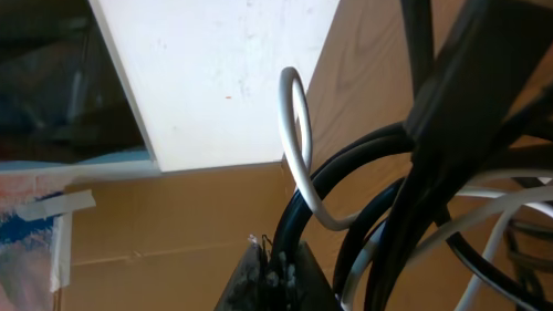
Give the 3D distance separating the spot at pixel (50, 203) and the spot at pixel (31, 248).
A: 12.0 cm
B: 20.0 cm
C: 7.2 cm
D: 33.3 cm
A
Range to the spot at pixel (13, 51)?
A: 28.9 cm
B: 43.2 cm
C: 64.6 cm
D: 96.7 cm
D
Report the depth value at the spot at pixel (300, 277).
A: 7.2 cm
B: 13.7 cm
A
